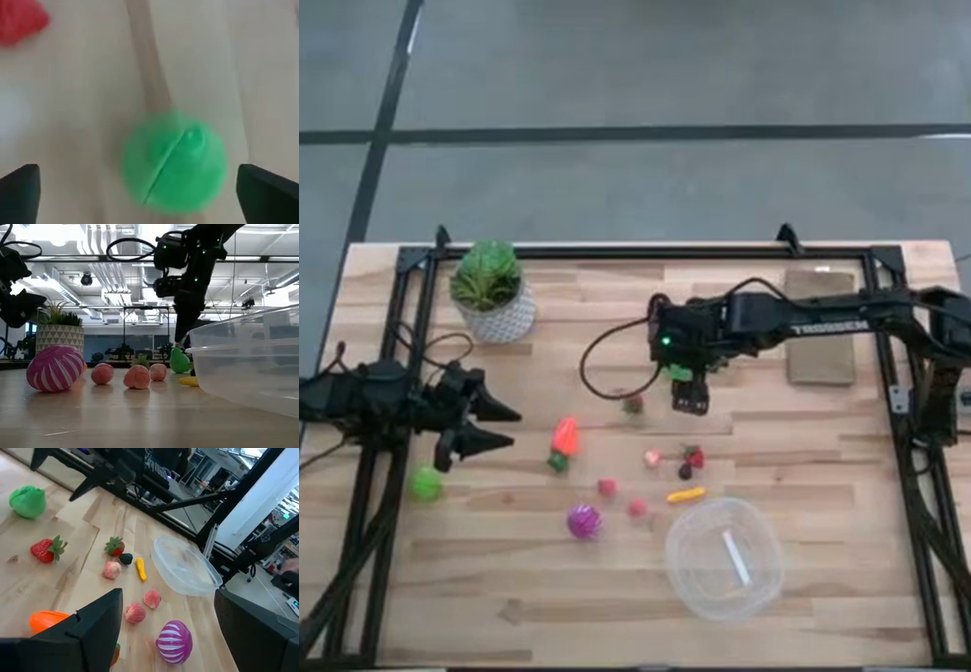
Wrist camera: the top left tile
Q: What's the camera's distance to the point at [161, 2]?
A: 7.4 in
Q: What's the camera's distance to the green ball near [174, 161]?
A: 6.2 in
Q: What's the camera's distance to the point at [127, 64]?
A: 7.2 in
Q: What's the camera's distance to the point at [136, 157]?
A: 6.7 in
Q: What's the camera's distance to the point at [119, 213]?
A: 7.2 in
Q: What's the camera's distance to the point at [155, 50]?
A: 7.4 in
